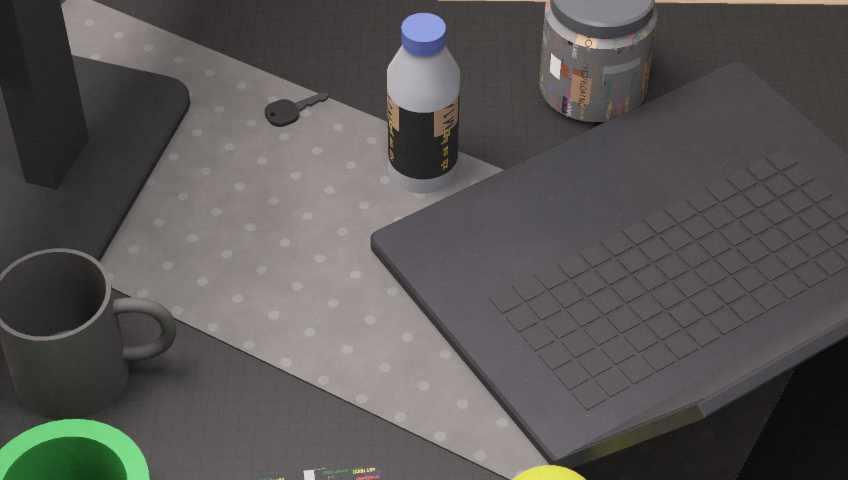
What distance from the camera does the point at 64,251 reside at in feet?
3.450

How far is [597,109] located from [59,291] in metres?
0.422

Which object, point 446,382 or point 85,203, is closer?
point 446,382

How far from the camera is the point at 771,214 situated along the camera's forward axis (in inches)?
45.99

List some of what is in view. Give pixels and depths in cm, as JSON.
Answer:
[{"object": "mug", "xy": [81, 354], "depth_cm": 102.4}, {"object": "laptop", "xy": [639, 266], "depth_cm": 113.5}]

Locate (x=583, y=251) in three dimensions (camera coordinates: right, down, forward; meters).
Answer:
(0.111, 0.008, 1.144)

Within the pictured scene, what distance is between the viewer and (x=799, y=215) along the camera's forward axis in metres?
1.169

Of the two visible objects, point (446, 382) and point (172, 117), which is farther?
point (172, 117)

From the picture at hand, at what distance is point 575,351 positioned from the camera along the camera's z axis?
1086mm

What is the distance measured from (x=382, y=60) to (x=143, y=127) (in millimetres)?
198

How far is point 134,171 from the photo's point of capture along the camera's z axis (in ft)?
3.933

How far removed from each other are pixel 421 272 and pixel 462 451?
143 mm

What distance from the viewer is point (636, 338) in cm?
109.3

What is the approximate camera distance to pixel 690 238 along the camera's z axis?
1154mm

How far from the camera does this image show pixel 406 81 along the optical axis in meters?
1.126

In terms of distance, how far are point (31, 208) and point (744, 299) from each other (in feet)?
1.660

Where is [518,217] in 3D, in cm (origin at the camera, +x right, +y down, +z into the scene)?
(6.7, -1.6, 116.7)

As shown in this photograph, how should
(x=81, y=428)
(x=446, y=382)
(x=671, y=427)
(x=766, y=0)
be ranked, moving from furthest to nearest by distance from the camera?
(x=766, y=0) > (x=446, y=382) > (x=81, y=428) > (x=671, y=427)
